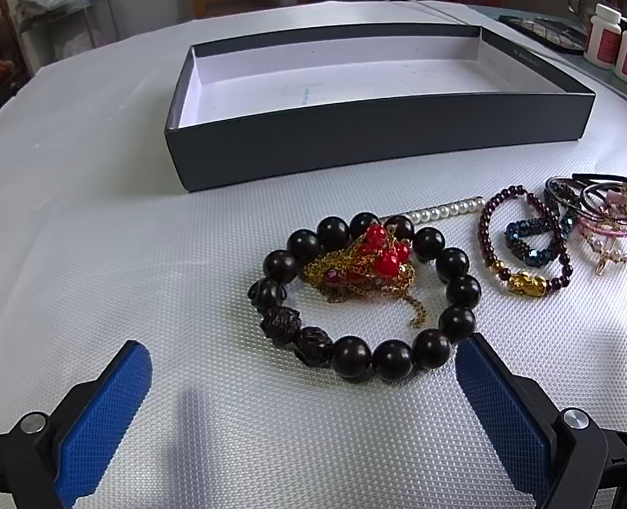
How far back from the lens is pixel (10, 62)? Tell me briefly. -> Approximately 65.4 inches.
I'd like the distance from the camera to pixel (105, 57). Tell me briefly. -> About 17.6 inches from the camera.
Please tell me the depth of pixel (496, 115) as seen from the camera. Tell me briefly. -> Around 8.0 inches.
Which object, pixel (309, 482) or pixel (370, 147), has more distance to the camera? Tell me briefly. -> Pixel (370, 147) is more distant.
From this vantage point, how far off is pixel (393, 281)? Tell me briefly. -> Estimated at 5.5 inches.
